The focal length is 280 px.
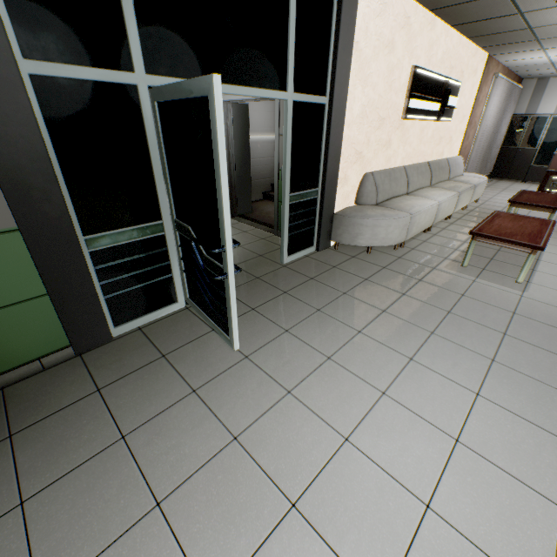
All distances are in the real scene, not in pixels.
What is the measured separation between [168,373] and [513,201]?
668cm

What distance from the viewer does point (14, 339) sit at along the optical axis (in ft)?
6.71

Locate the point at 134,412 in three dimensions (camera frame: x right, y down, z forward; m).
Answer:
(-0.99, 0.92, 1.92)

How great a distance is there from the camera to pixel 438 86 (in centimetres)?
525

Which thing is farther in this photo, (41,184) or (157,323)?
(157,323)

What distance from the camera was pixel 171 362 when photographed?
232 cm

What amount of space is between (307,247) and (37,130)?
3.27 metres

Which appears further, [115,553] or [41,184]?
[41,184]

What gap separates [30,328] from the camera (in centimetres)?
209

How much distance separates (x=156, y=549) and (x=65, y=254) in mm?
1917

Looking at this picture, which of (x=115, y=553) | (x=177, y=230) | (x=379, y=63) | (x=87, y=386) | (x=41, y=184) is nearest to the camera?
(x=115, y=553)

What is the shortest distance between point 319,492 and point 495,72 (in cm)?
1060

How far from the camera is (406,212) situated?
14.0 feet

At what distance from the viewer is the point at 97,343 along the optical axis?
2.46 metres

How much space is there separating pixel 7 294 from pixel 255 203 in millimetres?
5652

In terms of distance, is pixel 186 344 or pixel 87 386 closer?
pixel 87 386

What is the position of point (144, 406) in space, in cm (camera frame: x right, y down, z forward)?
(-94, 90, 195)

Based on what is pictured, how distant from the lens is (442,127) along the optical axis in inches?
245

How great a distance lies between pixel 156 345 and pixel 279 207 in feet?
10.2

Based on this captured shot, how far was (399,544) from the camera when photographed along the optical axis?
1.33m

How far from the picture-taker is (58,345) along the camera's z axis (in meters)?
2.27

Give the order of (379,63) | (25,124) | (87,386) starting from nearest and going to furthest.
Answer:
1. (25,124)
2. (87,386)
3. (379,63)

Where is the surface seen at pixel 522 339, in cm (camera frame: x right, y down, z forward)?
(232, 58, 264)
